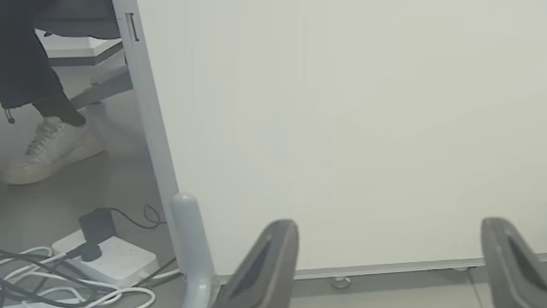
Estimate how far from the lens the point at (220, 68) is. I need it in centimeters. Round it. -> 67 cm.
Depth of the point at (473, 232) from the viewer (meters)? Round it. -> 0.75 m.
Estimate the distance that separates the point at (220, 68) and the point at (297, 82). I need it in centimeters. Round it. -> 10 cm.
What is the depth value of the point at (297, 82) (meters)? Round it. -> 0.67 m.
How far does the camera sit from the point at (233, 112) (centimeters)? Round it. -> 70 cm.
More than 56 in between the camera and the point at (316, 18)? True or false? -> False.
